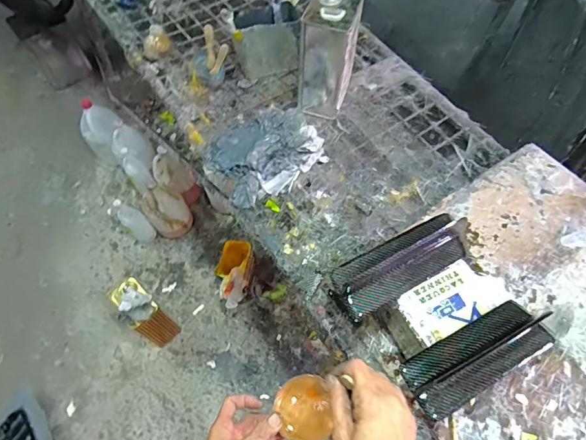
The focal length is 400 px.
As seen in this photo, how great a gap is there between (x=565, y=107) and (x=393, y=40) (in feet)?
2.518

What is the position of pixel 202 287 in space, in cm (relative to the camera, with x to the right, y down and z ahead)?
(-35.1, 26.7, 154.9)

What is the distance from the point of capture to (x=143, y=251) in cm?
165.0

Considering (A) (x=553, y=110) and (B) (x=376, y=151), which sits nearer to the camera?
(B) (x=376, y=151)

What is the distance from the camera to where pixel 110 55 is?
1.851 metres

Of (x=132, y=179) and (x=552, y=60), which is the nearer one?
(x=552, y=60)

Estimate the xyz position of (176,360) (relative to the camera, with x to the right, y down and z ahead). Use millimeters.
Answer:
(-415, 507, 1414)

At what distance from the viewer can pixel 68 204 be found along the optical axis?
1781 mm

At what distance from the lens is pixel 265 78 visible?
109.0 centimetres

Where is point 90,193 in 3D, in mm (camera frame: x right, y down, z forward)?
(-891, -113, 1802)

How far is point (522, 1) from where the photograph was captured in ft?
4.560

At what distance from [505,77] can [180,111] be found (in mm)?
1195

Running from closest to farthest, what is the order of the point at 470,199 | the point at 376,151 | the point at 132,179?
1. the point at 470,199
2. the point at 376,151
3. the point at 132,179

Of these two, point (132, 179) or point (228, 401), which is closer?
point (228, 401)

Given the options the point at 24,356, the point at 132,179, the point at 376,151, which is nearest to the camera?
the point at 376,151

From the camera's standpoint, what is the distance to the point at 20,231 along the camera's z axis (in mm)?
1743

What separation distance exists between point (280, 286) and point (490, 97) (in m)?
1.092

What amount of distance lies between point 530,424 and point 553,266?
12.40 inches

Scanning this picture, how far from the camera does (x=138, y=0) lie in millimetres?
1261

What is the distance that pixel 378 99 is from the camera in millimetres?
1042

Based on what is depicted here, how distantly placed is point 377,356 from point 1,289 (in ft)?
5.187

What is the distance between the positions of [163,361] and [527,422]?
1169mm

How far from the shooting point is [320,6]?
0.859m
